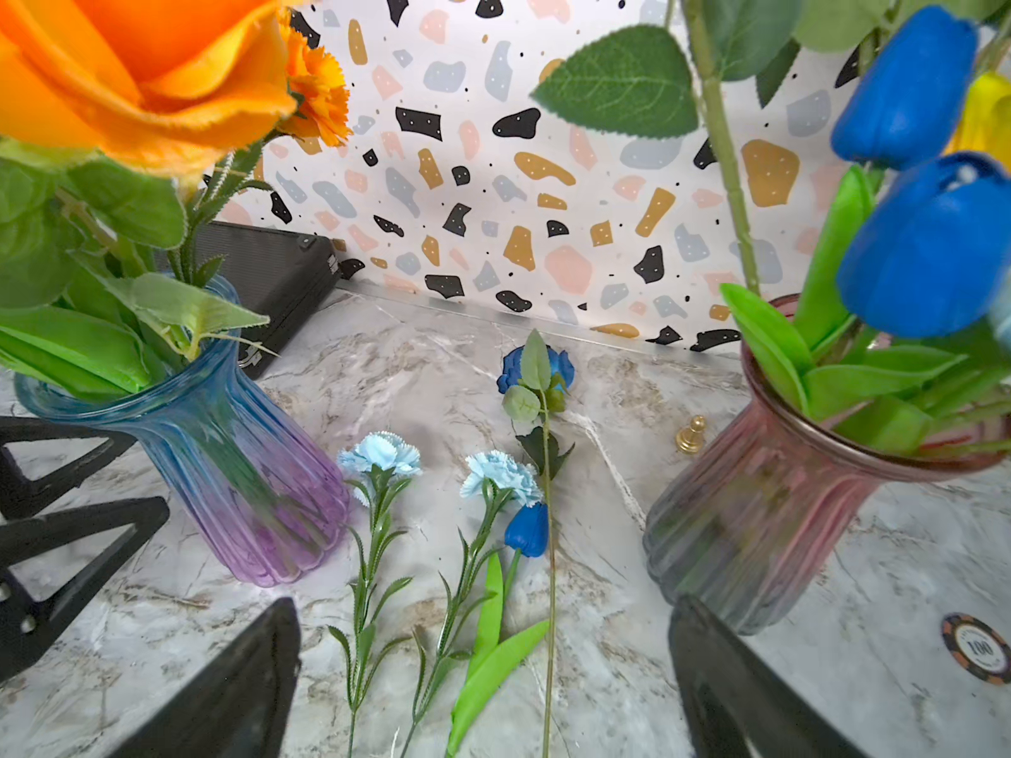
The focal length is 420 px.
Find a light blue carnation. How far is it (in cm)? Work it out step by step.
Pixel: (496, 467)
Endpoints: (470, 472), (536, 480)
Size in pixels = √((536 - 470)² + (480 - 472)²) = 66 px
Physical size ≈ 5.4 cm
Depth = focal length × physical size / size in pixels = 420 × 5.4 / 66 = 34.4 cm
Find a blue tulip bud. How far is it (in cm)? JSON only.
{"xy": [931, 254], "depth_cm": 10.2}
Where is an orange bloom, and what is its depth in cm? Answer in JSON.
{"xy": [117, 98], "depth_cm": 7.8}
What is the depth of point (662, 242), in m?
0.450
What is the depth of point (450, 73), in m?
0.413
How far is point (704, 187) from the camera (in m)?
0.402
